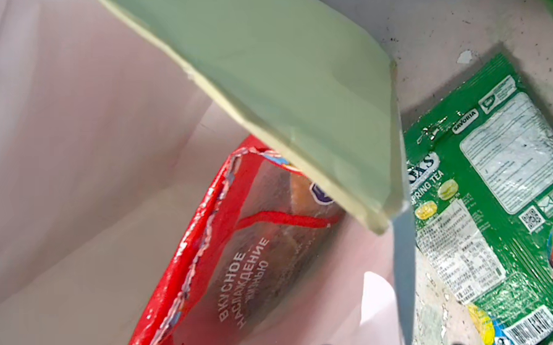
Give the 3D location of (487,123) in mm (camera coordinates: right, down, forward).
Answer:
(150, -32, 269)

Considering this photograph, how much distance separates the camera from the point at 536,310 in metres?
0.249

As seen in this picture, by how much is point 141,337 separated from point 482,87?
24.9cm

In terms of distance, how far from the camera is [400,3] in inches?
12.61

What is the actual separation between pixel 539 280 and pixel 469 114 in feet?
0.373

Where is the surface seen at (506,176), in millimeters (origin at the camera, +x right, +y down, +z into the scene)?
(157, 4, 257)

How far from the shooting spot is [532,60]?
0.869 ft

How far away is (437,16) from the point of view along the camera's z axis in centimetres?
30.3

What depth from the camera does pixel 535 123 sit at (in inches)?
9.83

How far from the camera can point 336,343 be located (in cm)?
18.3

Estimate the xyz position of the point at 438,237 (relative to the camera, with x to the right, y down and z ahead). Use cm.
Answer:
(12.1, 4.6, 29.6)

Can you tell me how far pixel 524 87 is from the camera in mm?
255

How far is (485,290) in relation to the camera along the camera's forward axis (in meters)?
0.270

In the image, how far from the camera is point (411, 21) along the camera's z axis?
31.5cm
